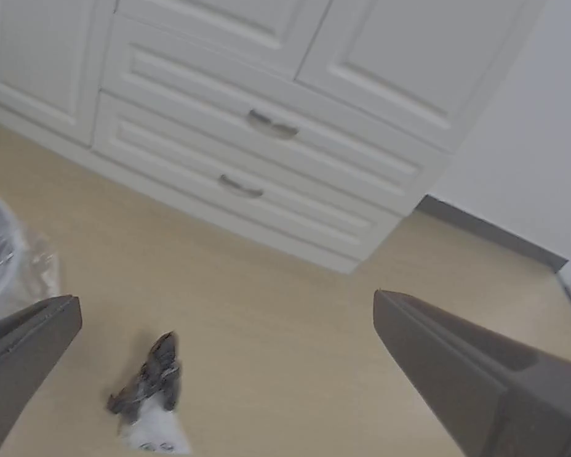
[INFO] the surface at (415, 182) range from camera: 731 mm
[INFO] the surface at (362, 234) distance to camera: 848 mm
[INFO] dist the surface at (184, 209) to the surface at (362, 234): 473 mm
[INFO] the surface at (74, 34) camera depth: 506 mm
[INFO] the surface at (158, 176) vs the surface at (109, 323) depth delta: 196 mm
